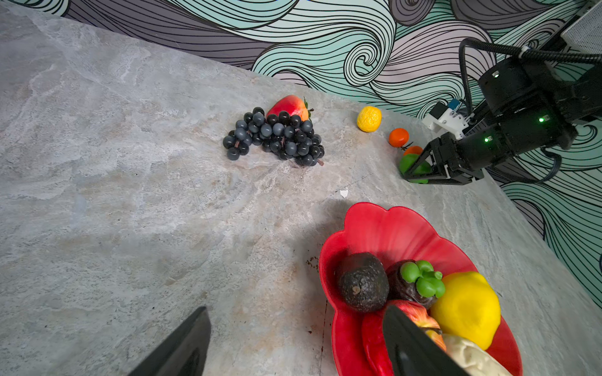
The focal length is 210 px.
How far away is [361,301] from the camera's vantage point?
0.660ft

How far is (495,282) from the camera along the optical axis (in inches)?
14.81

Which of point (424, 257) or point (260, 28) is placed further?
point (260, 28)

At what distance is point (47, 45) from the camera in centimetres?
31.8

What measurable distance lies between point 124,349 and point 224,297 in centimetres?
8.3

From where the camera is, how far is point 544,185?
57.9cm

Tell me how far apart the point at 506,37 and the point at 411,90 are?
240 millimetres

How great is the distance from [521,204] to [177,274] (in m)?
0.88

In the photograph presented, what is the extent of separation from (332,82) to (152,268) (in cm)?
55.5

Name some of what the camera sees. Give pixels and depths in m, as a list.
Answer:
- red scalloped fruit bowl (391, 227): 0.312 m

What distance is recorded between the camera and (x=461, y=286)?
248mm

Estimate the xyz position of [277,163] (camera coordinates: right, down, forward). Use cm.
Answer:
(-3.1, -4.5, 34.8)

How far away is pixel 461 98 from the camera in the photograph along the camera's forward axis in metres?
0.68

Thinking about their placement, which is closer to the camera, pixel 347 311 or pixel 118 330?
pixel 118 330

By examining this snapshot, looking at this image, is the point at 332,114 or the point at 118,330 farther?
the point at 332,114

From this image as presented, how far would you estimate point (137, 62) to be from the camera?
36.6cm

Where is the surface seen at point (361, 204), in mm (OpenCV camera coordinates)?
(89, 14, 289)

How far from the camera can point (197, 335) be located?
79 mm
